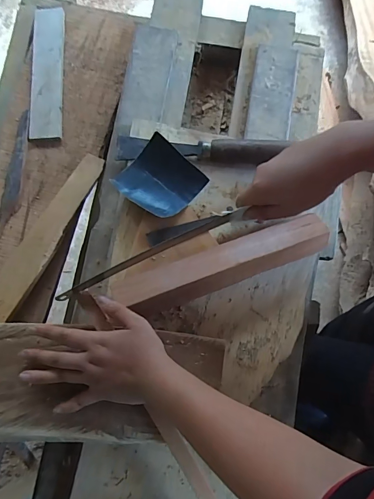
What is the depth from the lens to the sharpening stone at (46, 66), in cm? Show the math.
Edge pixels: (49, 8), (45, 140)
True size across the line of sight ≈ 22.0 cm
Size in pixels = √((49 − 45)² + (140 − 8)²) = 132 px
Focal length ≈ 350 px
Depth = focal length × true size ÷ size in pixels = 350 × 22.0 ÷ 132 = 58.3 cm
